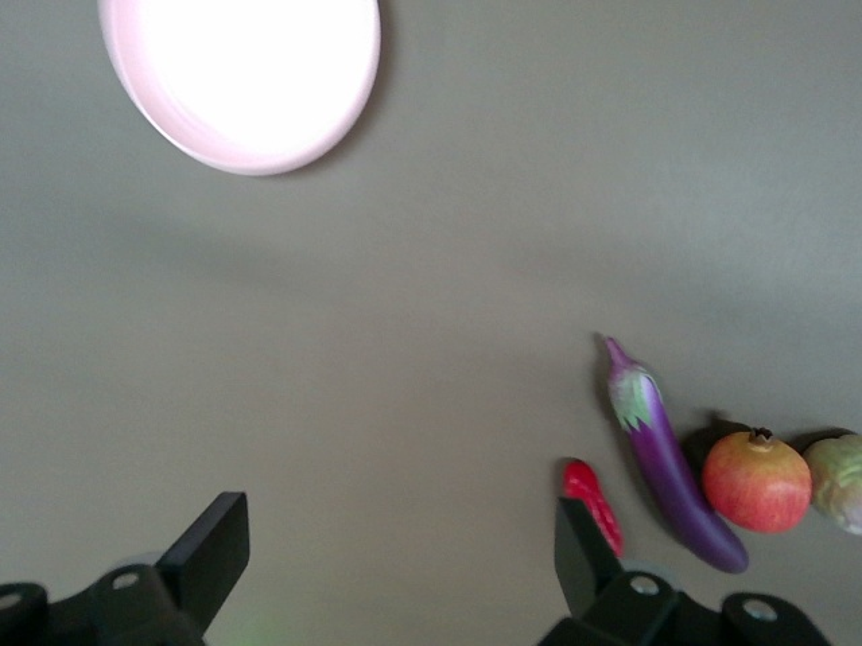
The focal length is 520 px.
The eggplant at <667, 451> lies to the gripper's right.
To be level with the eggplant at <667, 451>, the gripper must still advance 26 cm.
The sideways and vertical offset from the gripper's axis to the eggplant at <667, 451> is 20 cm to the right and 6 cm down.
